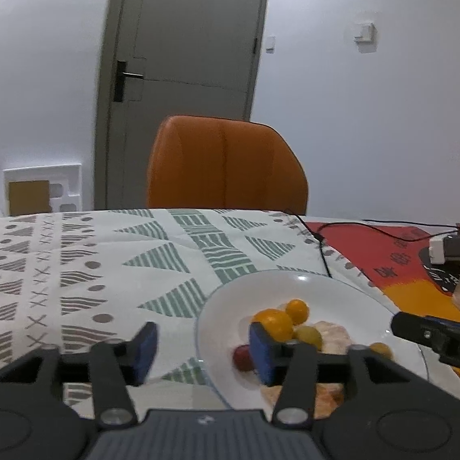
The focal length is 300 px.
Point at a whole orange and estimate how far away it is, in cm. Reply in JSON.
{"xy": [278, 323], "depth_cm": 24.1}
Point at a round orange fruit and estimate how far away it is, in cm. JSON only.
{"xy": [298, 309], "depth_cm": 27.8}
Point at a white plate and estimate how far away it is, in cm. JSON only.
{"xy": [226, 312], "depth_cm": 25.8}
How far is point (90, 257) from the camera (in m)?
0.351
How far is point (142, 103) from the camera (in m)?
1.447
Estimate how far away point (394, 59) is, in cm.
69.4
